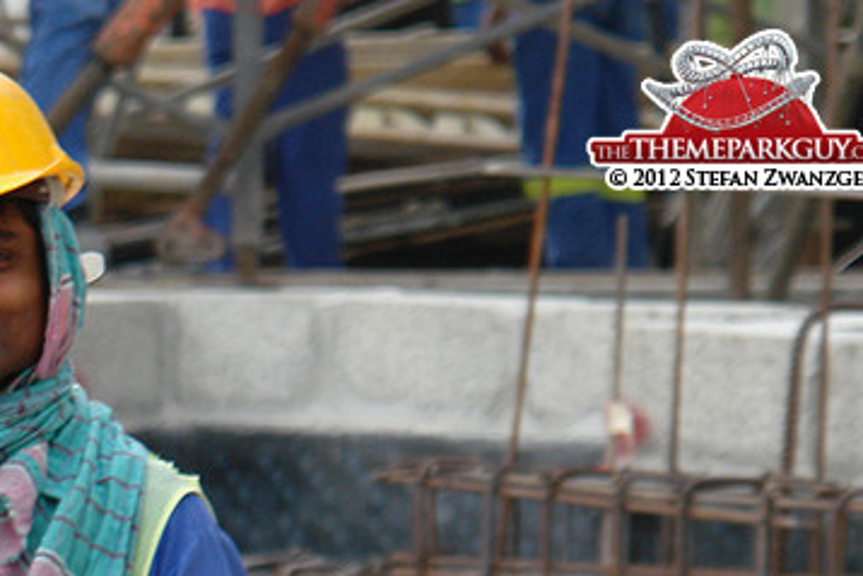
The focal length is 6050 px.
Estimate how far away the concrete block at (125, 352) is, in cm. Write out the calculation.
Edge pixels: (132, 297), (128, 429)
Actual span ≈ 36.7 cm
Apparent span = √((132 − 128)² + (429 − 297)²) = 132 px
Depth = focal length × actual span ÷ apparent span = 6050 × 36.7 ÷ 132 = 1682.1 cm
